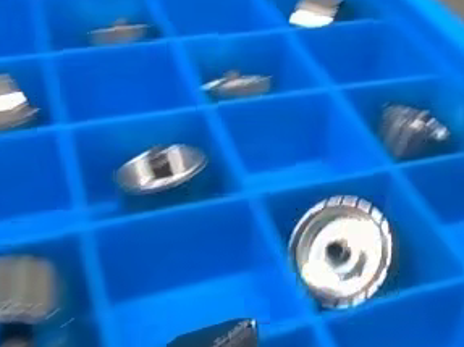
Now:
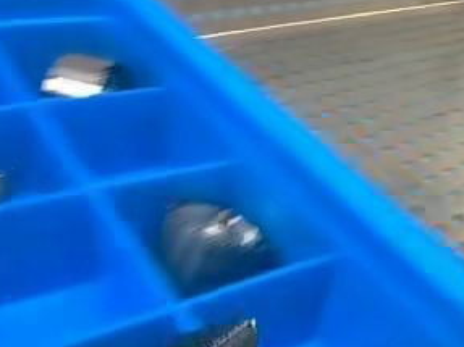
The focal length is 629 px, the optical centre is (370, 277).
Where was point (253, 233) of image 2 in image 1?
[443, 131]
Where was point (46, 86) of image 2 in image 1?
[293, 17]
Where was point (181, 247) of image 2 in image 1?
[393, 135]
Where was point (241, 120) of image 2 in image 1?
[442, 43]
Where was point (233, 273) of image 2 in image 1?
[428, 156]
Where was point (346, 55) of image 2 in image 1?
out of view
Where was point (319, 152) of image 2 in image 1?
out of view
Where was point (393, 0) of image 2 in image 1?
out of view
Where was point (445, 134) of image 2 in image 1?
out of view
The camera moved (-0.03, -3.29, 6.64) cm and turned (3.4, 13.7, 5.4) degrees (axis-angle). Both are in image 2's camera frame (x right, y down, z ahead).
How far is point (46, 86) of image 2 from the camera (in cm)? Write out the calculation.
In image 1: (293, 17)
Lens distortion: too large to triangulate
Depth by eye ≈ 24.0 cm
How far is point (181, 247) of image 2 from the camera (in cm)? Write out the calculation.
In image 1: (393, 135)
Lens distortion: small
With the camera's turn undone = (393, 135) rotated by (-3.4, -13.7, -5.4) degrees = (230, 177)
Shift in y = 177 - 247 = -70 px
Pixels from centre = 177 - 277 = -100 px
Depth = (focal length × move down - pixels from centre × move ahead) / shift = (629 × (-3.29) - (-100) × 6.64) / (-70) = (-2069.41 - (-664)) / (-70) = -1405.41 / (-70) = 20.1 cm
